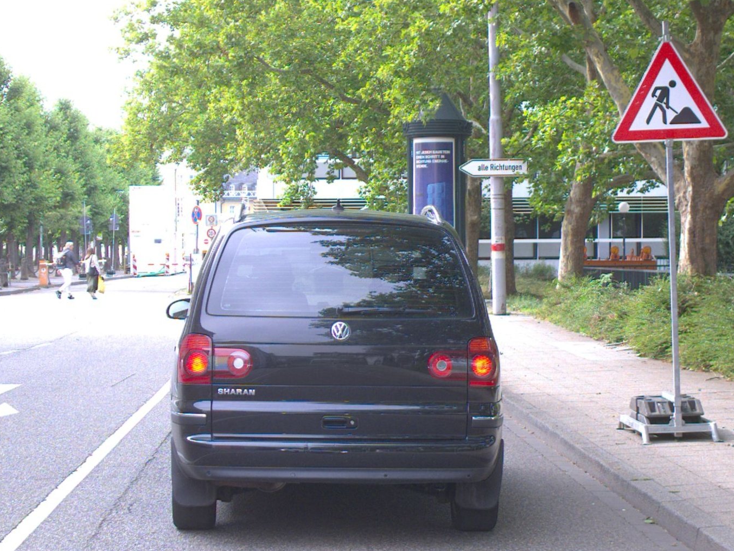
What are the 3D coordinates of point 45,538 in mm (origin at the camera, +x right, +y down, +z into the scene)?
(-1676, 1363, 9651)

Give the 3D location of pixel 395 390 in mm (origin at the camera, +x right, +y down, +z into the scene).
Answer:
(137, 550, 8975)

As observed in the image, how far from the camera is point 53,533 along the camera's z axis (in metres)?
9.82

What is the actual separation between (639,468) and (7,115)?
221 feet

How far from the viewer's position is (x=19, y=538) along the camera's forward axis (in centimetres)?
972

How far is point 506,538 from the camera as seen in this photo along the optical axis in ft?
30.6

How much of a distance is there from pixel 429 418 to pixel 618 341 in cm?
1952

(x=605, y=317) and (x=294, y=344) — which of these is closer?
(x=294, y=344)

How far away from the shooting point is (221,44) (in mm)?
45641

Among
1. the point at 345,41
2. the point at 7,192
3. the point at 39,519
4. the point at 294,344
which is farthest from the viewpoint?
the point at 7,192

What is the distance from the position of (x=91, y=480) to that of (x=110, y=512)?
56.5 inches

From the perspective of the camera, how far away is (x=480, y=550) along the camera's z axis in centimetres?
963

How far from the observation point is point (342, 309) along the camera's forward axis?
8852mm

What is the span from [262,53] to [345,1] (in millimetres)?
3481

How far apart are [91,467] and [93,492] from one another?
146 centimetres

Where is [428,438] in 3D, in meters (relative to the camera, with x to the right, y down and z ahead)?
(0.30, 0.77, 8.87)

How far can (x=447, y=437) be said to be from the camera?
353 inches

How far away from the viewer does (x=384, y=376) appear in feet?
29.4

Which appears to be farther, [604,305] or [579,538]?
[604,305]

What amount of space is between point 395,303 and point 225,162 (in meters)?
56.3

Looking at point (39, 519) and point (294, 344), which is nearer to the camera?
point (294, 344)

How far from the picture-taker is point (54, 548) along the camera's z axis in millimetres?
9376

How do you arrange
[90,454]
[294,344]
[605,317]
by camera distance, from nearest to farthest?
[294,344] → [90,454] → [605,317]
